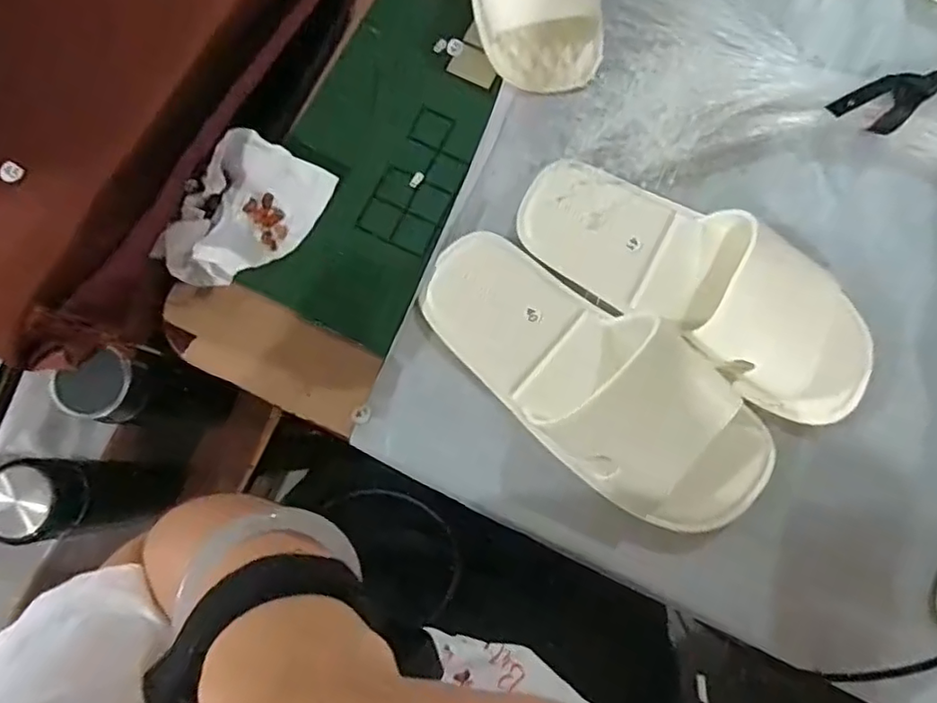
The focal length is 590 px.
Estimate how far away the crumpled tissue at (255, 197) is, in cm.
44.2
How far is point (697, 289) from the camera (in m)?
0.399
